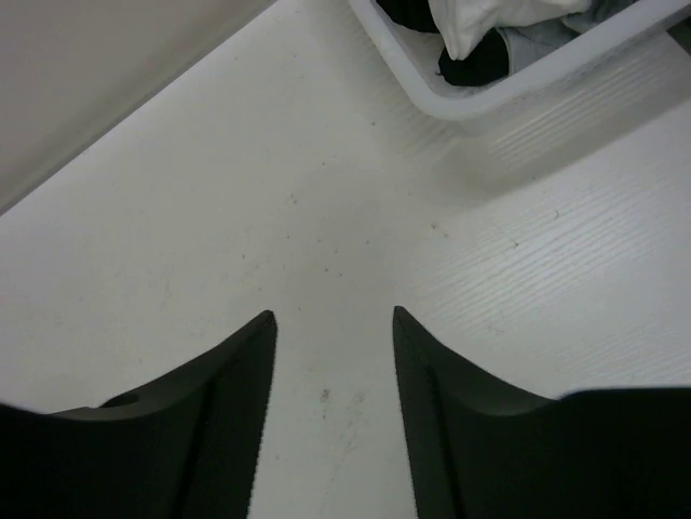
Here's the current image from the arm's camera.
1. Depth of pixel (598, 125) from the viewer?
32.9cm
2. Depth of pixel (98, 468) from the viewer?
5.1cm
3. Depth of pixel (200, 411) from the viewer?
7.5cm
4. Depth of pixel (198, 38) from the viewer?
51.4cm
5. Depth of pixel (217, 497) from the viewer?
8.3cm
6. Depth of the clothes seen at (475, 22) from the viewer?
31.7cm
